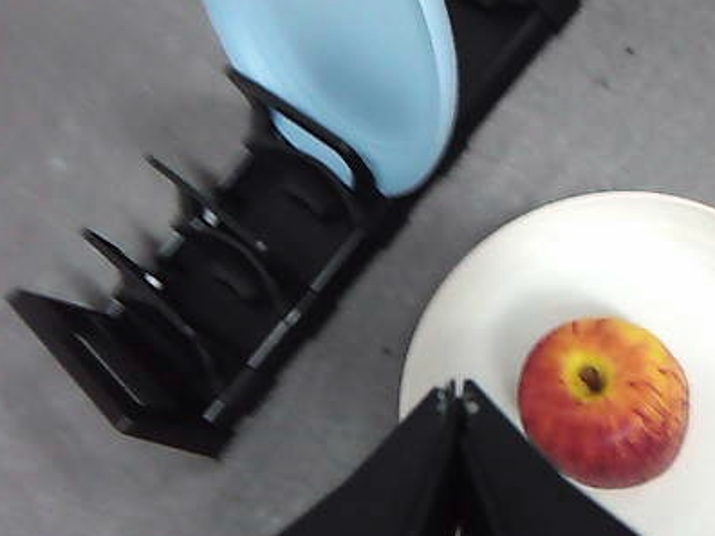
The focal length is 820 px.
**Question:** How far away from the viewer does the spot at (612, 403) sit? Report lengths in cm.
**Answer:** 31.5 cm

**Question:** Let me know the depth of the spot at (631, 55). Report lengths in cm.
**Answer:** 44.9 cm

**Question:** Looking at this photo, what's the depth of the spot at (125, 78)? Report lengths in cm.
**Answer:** 61.7 cm

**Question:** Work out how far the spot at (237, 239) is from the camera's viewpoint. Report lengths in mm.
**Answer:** 484 mm

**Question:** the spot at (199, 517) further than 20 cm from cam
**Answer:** yes

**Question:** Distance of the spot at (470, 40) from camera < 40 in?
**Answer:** yes

